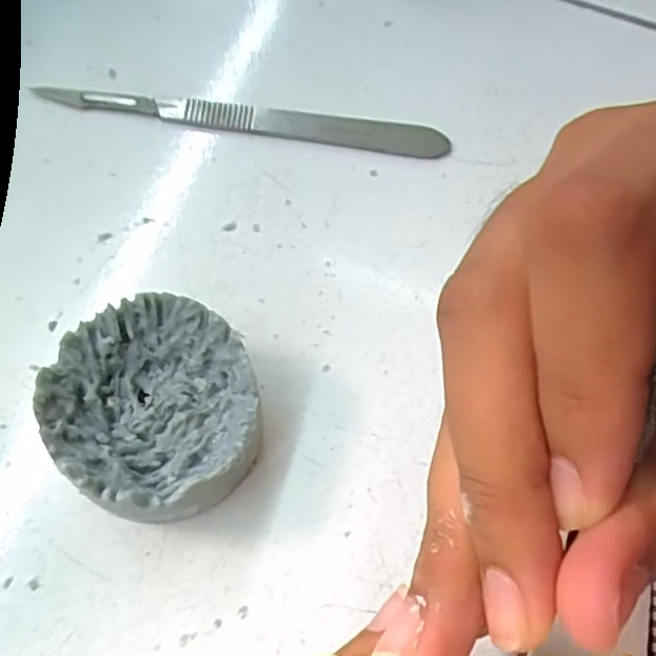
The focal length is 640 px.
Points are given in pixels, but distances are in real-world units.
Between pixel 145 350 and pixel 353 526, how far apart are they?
7.2 centimetres

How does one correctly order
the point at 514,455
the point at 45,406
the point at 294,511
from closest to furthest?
the point at 514,455
the point at 45,406
the point at 294,511

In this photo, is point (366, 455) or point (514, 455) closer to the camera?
point (514, 455)

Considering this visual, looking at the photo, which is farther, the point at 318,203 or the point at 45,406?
the point at 318,203

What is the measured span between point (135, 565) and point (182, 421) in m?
0.037

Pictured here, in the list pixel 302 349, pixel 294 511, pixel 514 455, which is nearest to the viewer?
pixel 514 455

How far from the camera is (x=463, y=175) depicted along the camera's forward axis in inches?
8.69

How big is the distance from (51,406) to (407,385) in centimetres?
9.6

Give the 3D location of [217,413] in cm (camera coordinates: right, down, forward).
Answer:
(-2.9, 2.3, 16.8)

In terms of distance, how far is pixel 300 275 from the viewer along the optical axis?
0.197m

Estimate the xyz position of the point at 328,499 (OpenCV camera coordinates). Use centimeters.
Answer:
(0.0, 4.6, 17.0)

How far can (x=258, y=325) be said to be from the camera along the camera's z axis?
0.188 meters

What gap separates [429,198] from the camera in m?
0.214

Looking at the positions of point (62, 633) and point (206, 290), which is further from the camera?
point (206, 290)

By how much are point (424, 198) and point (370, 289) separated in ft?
0.133

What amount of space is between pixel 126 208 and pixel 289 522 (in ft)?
0.354

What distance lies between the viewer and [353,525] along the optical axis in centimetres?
16.8

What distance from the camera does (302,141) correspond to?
21.7 centimetres

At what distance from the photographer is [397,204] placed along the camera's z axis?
0.212 metres

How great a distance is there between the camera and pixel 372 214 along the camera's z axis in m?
0.208

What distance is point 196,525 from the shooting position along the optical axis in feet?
0.536

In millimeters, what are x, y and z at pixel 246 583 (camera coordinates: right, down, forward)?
(-20, 64, 159)

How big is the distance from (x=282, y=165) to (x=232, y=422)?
0.093m
